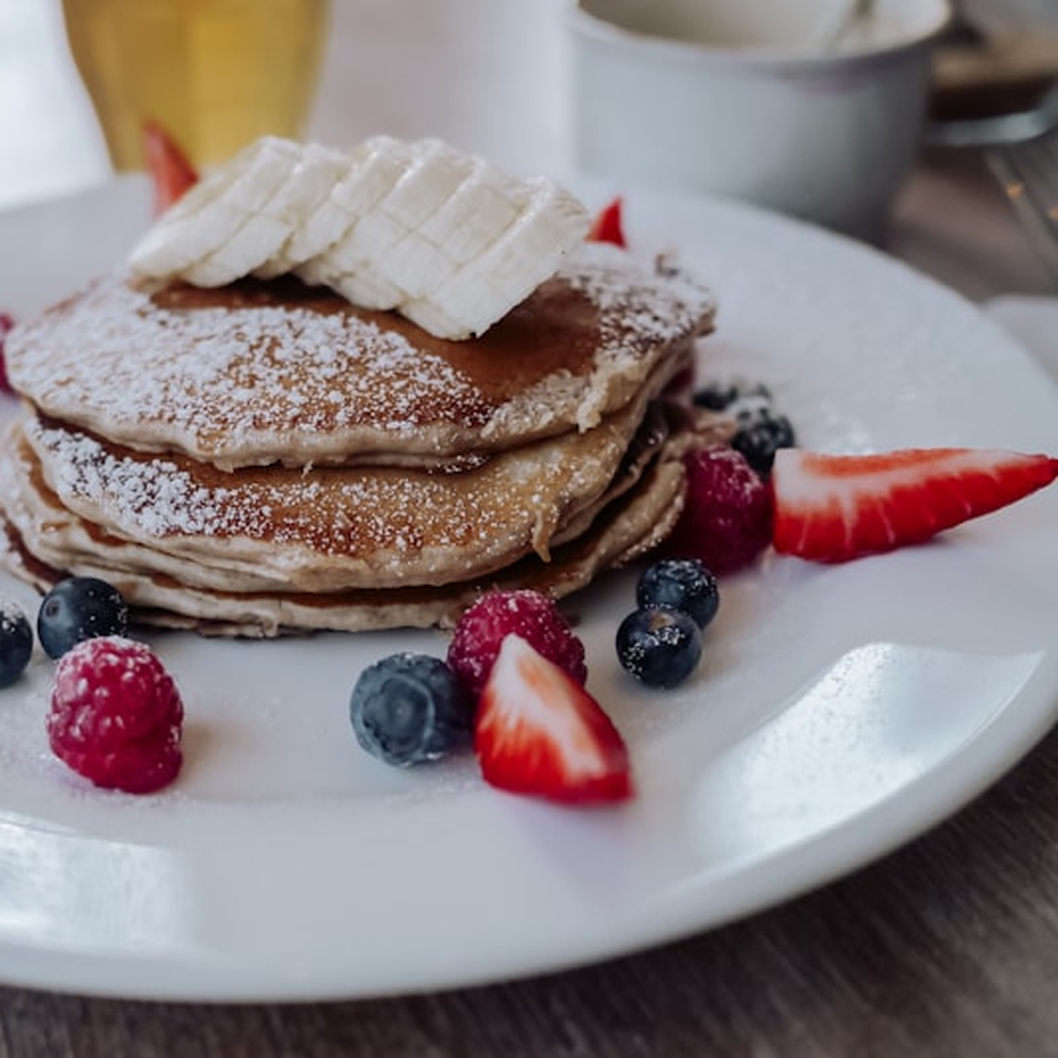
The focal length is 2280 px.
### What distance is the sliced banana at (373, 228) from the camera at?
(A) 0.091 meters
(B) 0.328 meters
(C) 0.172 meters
(B)

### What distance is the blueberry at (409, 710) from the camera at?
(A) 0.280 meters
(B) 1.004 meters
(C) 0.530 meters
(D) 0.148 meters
(A)

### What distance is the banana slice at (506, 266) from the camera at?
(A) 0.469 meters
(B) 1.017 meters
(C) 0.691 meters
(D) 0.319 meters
(D)

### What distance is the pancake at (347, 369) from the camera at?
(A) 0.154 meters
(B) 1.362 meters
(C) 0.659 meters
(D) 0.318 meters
(D)

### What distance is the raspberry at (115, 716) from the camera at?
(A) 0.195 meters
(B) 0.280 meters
(B)

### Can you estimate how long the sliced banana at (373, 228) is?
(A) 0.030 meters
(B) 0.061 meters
(B)

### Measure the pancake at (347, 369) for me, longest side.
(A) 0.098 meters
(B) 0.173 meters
(A)

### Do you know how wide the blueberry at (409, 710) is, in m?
0.015 meters.

